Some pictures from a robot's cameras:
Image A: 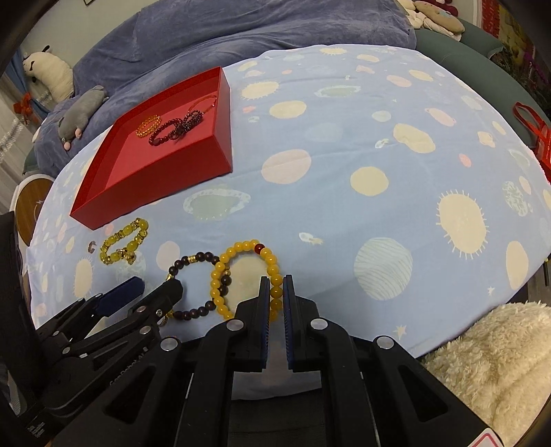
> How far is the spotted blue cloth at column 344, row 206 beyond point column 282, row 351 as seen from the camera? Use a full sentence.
Seen from the camera, the spotted blue cloth at column 344, row 206 lies further off than point column 282, row 351 by about 3.9 cm.
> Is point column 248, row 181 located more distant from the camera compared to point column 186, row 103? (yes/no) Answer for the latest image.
no
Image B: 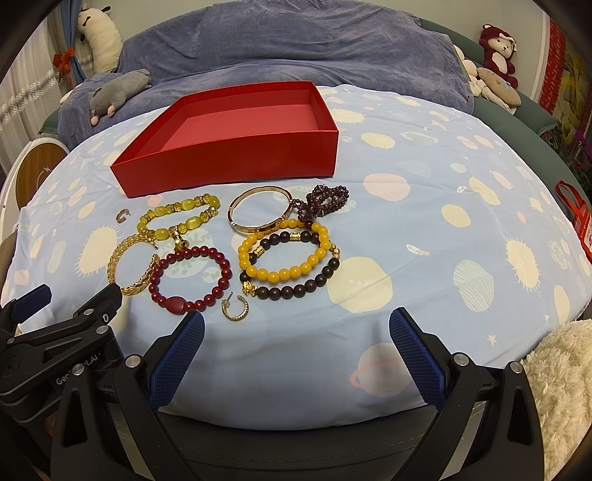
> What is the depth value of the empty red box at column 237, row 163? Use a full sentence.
The empty red box at column 237, row 163 is at a depth of 19.8 cm.
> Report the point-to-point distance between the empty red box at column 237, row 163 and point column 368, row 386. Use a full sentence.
The empty red box at column 237, row 163 and point column 368, row 386 sit about 20.5 cm from each other.
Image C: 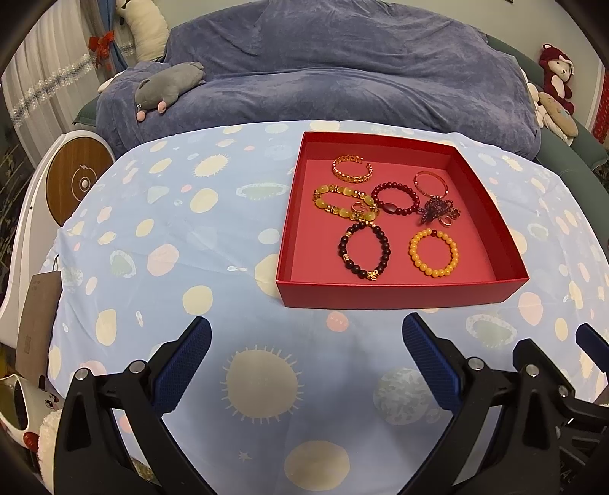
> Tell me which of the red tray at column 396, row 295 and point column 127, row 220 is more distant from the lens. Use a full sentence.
In this photo, of the red tray at column 396, row 295 and point column 127, row 220, the more distant one is point column 127, row 220.
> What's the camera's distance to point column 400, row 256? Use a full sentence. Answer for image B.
Seen from the camera, point column 400, row 256 lies at a depth of 16.3 cm.
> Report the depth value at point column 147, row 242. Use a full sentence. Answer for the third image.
The camera is separated from point column 147, row 242 by 26.4 cm.
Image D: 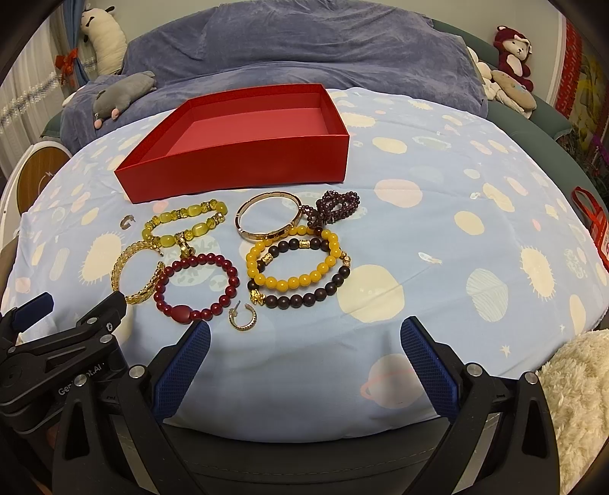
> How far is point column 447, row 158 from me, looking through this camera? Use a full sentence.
From where the picture was taken, point column 447, row 158 is about 26.0 cm away.
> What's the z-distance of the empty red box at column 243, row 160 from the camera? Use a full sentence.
Looking through the camera, the empty red box at column 243, row 160 is about 19.1 cm away.
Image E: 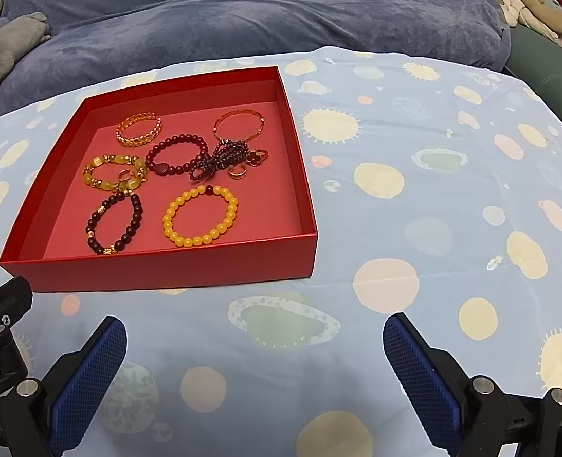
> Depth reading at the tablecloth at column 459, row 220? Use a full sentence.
From the viewpoint of this photo, the tablecloth at column 459, row 220 is 25.2 cm away.
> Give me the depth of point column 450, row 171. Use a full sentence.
From the viewpoint of this photo, point column 450, row 171 is 28.9 cm away.
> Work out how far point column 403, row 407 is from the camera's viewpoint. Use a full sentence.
Relative to the camera, point column 403, row 407 sits at a depth of 16.6 cm.
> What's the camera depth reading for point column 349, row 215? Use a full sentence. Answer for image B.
Point column 349, row 215 lies at roughly 18.9 cm from the camera.
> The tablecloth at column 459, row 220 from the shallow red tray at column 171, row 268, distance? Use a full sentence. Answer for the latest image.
distance from the tablecloth at column 459, row 220 to the shallow red tray at column 171, row 268 is roughly 23.8 cm
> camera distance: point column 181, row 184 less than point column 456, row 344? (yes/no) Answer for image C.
no
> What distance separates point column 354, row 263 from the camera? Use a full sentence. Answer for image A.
The estimated depth of point column 354, row 263 from the camera is 14.7 cm.
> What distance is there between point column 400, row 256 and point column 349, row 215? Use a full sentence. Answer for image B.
The Euclidean distance from point column 400, row 256 to point column 349, row 215 measures 5.5 cm.
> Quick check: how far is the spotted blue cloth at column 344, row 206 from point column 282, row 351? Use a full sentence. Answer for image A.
Measured in 3D, the distance from the spotted blue cloth at column 344, row 206 to point column 282, row 351 is 12.1 cm.
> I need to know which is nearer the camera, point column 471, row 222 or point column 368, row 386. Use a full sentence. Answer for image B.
Between point column 471, row 222 and point column 368, row 386, the lens is nearest to point column 368, row 386.
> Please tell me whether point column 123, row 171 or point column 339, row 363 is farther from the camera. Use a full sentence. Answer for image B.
Seen from the camera, of point column 123, row 171 and point column 339, row 363 the further one is point column 123, row 171.
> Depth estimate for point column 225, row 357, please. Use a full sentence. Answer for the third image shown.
The camera is separated from point column 225, row 357 by 18.0 cm.
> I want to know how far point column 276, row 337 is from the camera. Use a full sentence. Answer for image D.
Measured from the camera, point column 276, row 337 is 13.5 cm away.
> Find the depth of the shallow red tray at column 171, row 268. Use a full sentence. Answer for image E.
The depth of the shallow red tray at column 171, row 268 is 19.5 cm.
